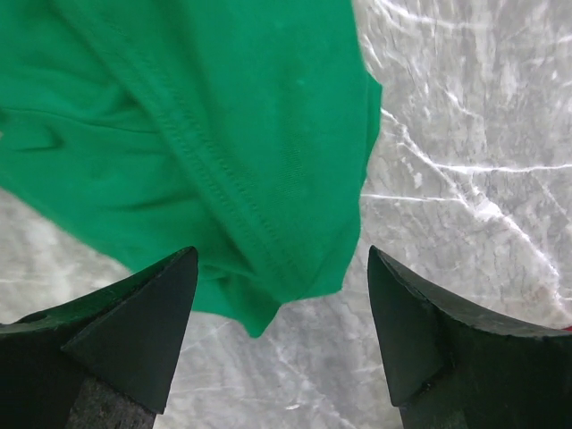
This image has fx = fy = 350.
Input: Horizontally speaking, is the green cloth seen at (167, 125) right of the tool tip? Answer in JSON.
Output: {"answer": false}
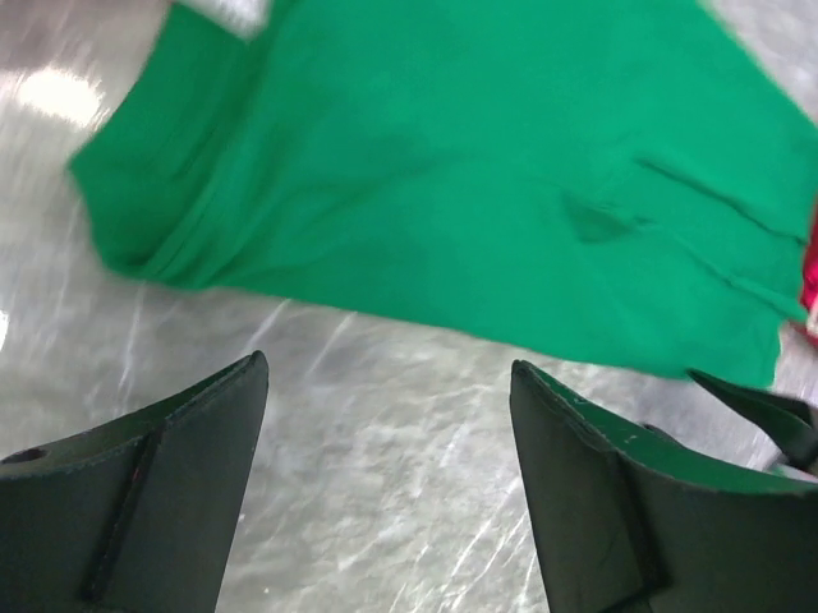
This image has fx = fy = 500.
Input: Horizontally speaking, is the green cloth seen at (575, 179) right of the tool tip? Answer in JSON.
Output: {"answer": true}
